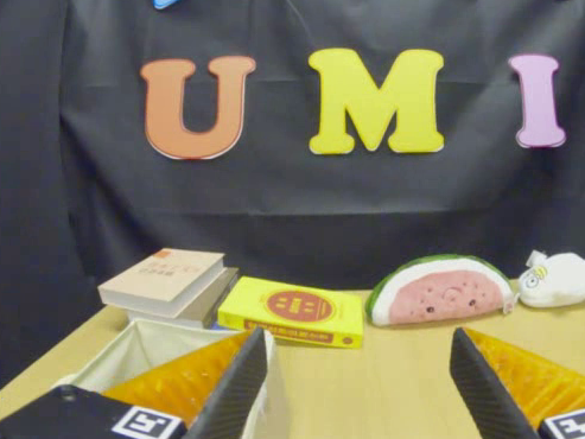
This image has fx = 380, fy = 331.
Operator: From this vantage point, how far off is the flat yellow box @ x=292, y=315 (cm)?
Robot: 69.1
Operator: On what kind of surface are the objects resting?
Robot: A light wooden tabletop
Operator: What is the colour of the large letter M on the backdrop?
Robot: The letter M is yellow.
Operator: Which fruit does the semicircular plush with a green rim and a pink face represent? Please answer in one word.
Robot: Watermelon
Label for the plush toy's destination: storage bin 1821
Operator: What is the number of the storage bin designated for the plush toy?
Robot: Bin 1821
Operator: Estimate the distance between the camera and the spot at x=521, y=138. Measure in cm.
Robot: 89.0
